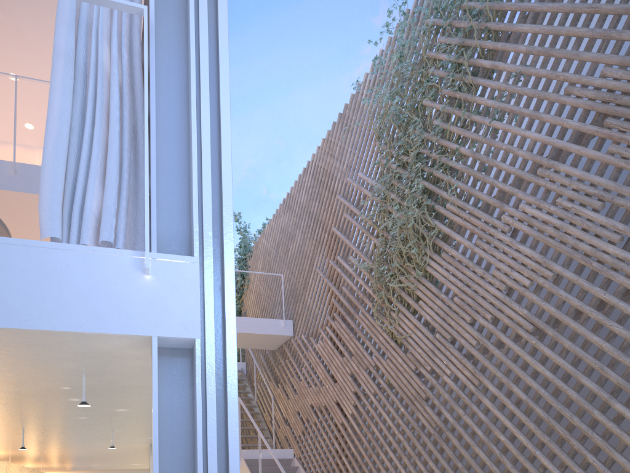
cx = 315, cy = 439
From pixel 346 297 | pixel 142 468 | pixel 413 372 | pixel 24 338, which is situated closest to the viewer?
pixel 24 338

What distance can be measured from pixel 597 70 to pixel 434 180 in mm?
1624

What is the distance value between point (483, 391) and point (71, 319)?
2277 mm

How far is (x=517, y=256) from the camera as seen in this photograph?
8.05 feet

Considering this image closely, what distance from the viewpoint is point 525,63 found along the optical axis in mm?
2515

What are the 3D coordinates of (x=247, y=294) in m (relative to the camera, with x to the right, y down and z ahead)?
(-0.91, -1.95, 6.75)

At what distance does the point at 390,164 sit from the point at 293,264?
1.94 meters

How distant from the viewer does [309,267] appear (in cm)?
493

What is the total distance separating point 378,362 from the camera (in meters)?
3.62

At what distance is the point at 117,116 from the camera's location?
1.07m

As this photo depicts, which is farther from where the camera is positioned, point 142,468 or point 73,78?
point 142,468

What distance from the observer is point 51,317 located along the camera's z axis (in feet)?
2.95

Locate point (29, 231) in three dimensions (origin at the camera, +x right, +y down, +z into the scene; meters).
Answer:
(-1.71, -1.24, 3.03)

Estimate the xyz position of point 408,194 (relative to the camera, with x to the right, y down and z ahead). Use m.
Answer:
(0.60, -1.57, 3.24)

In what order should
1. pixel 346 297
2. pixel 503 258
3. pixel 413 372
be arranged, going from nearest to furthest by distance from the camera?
pixel 503 258, pixel 413 372, pixel 346 297

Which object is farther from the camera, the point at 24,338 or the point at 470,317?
the point at 470,317

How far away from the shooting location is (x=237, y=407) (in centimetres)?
98

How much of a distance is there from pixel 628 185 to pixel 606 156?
147 mm

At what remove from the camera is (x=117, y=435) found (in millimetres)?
2287

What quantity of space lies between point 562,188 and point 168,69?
1827 mm

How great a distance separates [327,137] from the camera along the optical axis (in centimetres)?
455

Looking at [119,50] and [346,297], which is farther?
[346,297]

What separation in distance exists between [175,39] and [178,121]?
191 mm
